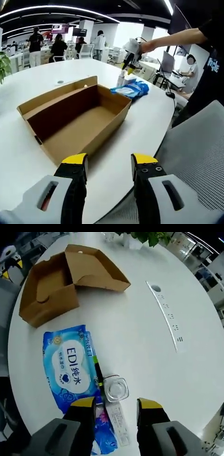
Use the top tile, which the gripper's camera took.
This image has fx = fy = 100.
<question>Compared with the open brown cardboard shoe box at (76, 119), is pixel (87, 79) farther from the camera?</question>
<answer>Yep.</answer>
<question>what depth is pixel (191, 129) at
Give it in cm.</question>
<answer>It's roughly 25.2 cm from the lens.</answer>
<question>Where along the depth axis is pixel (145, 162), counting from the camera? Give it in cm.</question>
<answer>Approximately 8.6 cm.</answer>
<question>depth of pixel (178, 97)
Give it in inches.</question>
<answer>Roughly 57.5 in.</answer>
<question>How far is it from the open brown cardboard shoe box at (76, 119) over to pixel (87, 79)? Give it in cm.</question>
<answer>Best guess: 18.3 cm.</answer>
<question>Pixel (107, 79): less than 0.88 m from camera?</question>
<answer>Yep.</answer>
